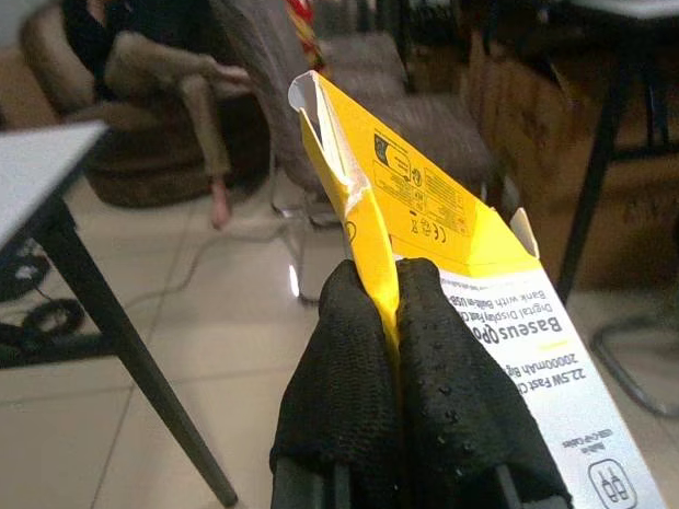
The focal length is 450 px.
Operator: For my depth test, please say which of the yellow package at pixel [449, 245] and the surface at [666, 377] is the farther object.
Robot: surface at [666, 377]
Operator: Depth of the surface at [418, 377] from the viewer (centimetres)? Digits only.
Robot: 6.2
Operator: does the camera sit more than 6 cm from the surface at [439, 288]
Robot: yes
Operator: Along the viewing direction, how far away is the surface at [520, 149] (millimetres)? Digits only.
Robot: 1084
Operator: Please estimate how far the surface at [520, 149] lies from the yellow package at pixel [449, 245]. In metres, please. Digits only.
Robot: 1.060
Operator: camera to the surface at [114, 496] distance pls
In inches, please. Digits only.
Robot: 34.7
